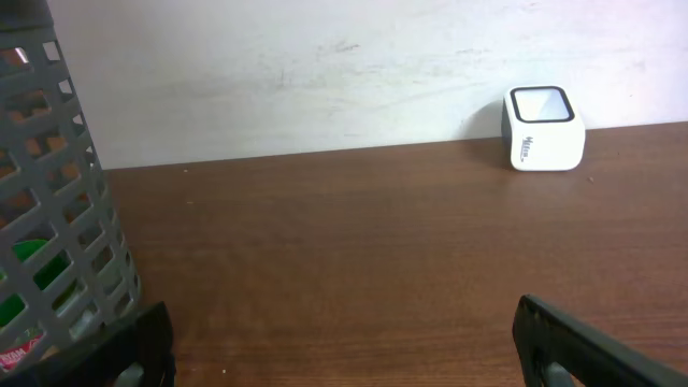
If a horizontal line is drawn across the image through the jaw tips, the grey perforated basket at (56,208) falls above it.
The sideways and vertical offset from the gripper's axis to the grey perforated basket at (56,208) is 18.8 cm to the left and 3.5 cm down.
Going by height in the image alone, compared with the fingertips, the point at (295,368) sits lower.
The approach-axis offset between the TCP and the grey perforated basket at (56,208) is 12.7 cm.
